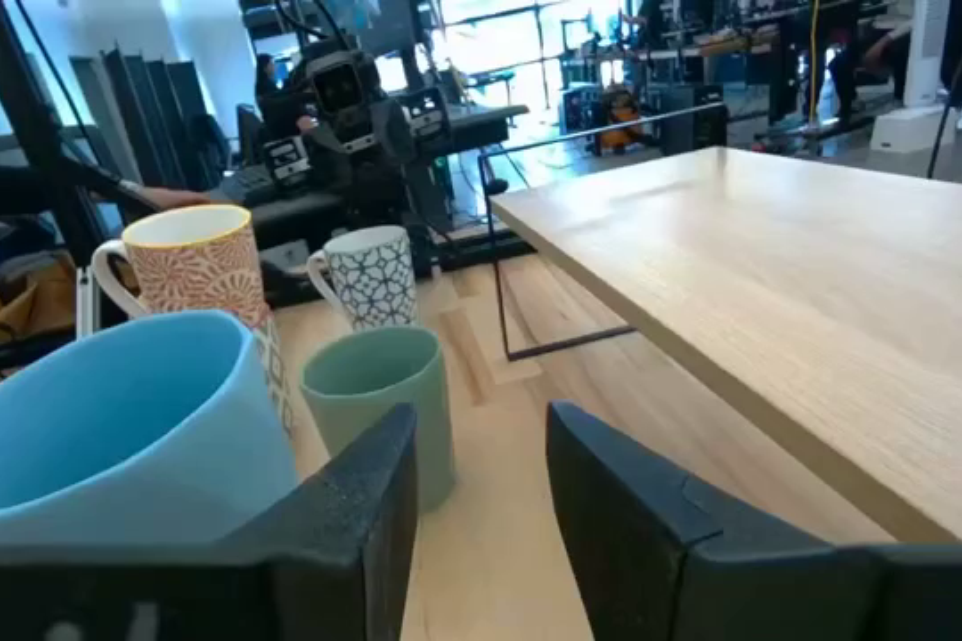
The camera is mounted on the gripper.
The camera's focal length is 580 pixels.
The straight-line distance between the gripper tips and the bright blue mug at (150, 385) is 13.8 centimetres.
The approach-axis offset between the TCP and the dark green mug at (376, 371) is 26.5 centimetres.
In the left-right direction, the dark green mug at (376, 371) is displaced from the claw by 4.9 centimetres left.
